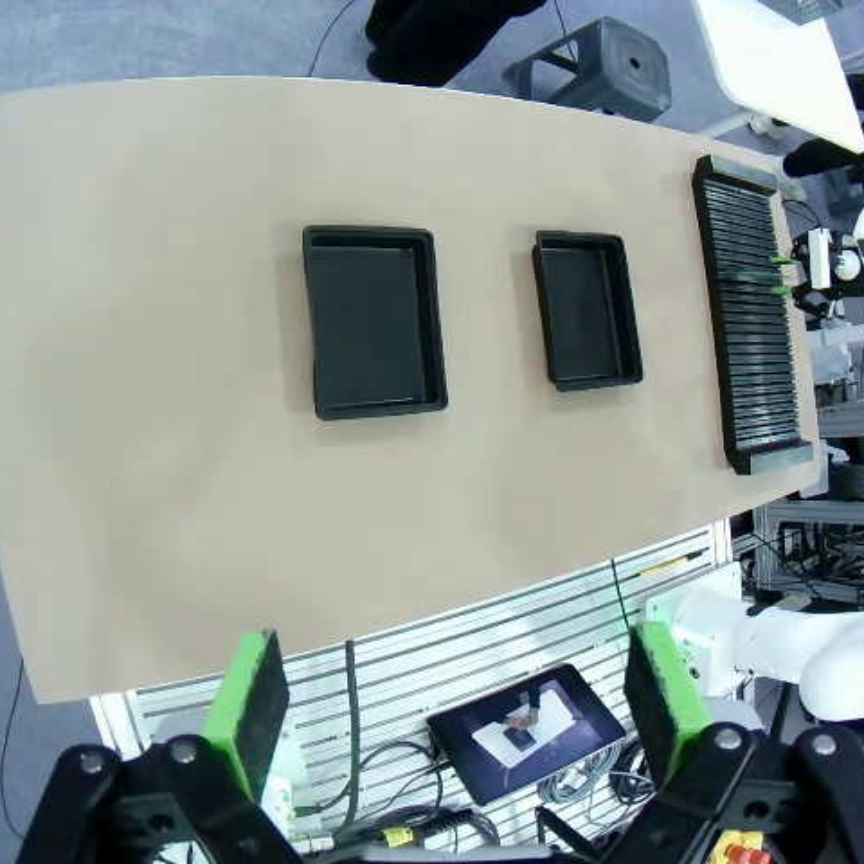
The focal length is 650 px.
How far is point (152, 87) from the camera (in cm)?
54.0
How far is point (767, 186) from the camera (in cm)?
92.1
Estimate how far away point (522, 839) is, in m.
0.901
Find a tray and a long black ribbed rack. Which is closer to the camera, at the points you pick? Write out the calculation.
Tray: at (373, 301), depth ≈ 65.3 cm
Long black ribbed rack: at (733, 193), depth ≈ 90.8 cm
Compare the depths: 65.3 < 90.8
Answer: tray
